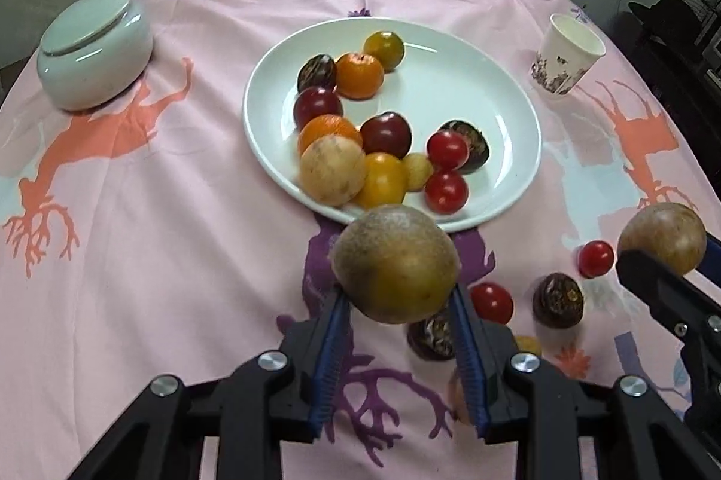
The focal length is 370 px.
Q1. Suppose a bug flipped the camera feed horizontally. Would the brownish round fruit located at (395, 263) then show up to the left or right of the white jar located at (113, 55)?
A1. left

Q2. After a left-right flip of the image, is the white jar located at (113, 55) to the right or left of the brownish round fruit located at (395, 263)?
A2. right

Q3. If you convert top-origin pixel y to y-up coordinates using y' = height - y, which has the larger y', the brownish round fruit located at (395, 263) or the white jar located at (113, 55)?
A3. the white jar

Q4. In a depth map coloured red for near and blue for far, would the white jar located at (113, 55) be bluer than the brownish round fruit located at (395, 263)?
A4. yes

